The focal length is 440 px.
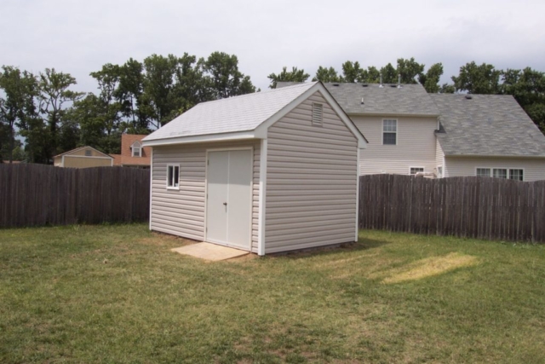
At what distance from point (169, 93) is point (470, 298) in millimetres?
56099

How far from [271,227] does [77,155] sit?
39.2 meters

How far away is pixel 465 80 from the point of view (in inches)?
1714

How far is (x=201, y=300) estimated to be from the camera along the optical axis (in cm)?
619

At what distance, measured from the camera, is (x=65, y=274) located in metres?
7.56

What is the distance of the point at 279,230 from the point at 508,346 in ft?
18.4

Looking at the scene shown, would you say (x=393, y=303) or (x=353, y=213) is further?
(x=353, y=213)

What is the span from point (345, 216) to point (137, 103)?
53375mm

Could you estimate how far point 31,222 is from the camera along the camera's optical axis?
44.5 feet

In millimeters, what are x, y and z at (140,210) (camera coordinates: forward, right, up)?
(15555, -4706, -999)

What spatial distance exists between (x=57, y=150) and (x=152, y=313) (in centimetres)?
5674

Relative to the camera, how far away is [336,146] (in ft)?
36.3

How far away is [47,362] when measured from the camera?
13.2ft

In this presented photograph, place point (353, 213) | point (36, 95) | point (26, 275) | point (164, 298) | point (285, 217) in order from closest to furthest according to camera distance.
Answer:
1. point (164, 298)
2. point (26, 275)
3. point (285, 217)
4. point (353, 213)
5. point (36, 95)

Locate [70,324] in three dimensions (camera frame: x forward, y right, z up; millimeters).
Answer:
(5039, -2328, -1637)

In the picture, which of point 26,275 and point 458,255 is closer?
point 26,275

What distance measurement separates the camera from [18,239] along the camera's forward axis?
11.3 m

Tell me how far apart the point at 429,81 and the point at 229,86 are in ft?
100

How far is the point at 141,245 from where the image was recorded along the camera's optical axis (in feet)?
35.5

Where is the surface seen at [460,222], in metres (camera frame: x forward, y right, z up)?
(13.20, 5.66, -1.23)

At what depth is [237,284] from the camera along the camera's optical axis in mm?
7160

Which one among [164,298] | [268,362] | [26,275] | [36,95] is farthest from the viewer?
[36,95]
